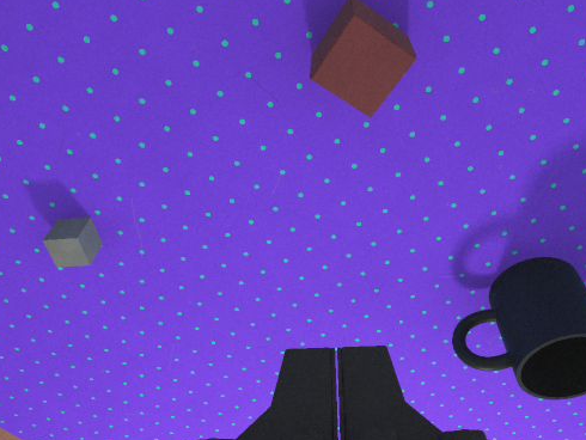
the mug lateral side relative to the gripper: right
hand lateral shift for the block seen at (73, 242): 17.0 cm to the left
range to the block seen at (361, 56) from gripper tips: 18.5 cm
